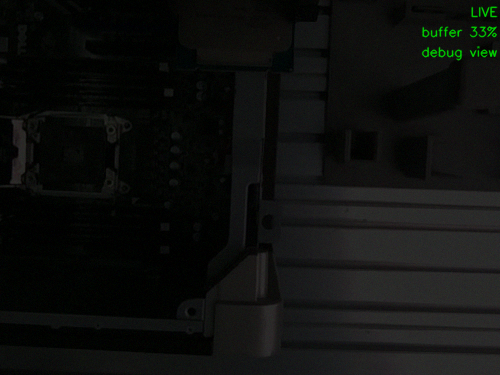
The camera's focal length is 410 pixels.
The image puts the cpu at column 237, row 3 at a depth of 5.9 inches.
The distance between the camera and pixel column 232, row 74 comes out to 14.2 inches.
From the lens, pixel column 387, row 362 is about 16.0 inches away.
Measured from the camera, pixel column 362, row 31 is 14.6 inches away.
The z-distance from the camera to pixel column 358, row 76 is 14.7 inches.
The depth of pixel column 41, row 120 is 14.4 inches.
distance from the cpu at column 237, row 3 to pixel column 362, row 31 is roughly 10.1 inches
